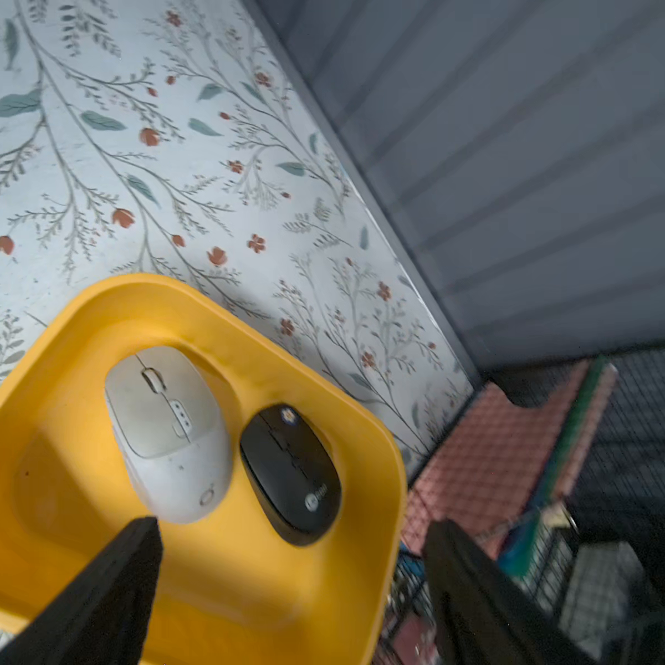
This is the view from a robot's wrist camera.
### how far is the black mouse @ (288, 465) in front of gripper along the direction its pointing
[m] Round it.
Approx. 0.13 meters.

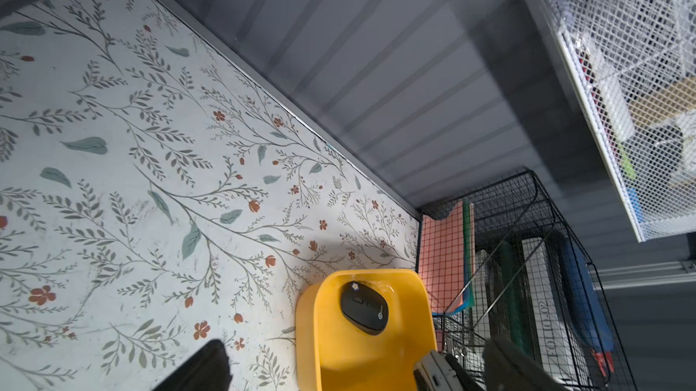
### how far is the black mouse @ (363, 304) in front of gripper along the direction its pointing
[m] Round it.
Approx. 0.24 meters.

